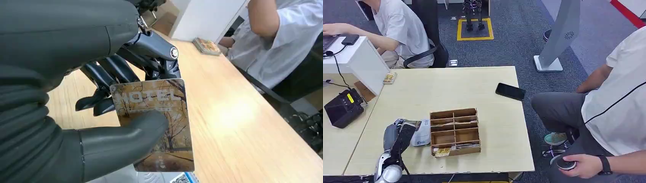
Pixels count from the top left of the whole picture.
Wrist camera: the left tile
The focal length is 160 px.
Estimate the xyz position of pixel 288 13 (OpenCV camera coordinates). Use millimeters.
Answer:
(436, -280, 566)

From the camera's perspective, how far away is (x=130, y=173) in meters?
0.15

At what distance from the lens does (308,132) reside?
5.176 feet

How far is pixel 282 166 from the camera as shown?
28.5 cm

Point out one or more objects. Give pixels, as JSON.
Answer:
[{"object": "sensor", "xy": [152, 178]}, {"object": "card", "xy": [177, 128]}]

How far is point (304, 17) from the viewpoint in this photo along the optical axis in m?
0.56

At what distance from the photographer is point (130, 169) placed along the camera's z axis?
151mm

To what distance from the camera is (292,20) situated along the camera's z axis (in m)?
0.56

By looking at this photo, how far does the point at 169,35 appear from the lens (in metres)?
0.47

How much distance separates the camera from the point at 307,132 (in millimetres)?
1580
